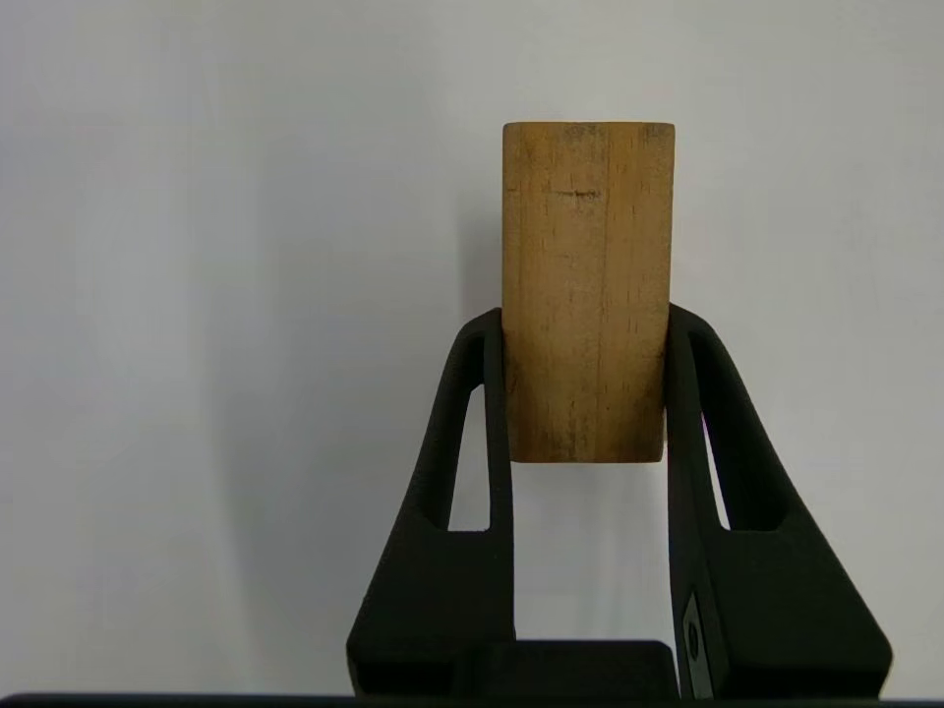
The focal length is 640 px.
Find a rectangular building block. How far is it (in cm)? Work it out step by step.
Pixel: (588, 286)
Edges: (586, 463), (588, 122)
Size in the image = √((588 − 586)² + (463 − 122)²) = 341 px
Actual size ≈ 6.6 cm
Distance from the camera = focal length × actual size / size in the image = 640 × 6.6 / 341 = 12.4 cm
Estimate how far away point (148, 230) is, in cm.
17.2
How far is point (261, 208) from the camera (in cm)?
17.5
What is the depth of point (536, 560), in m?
0.18
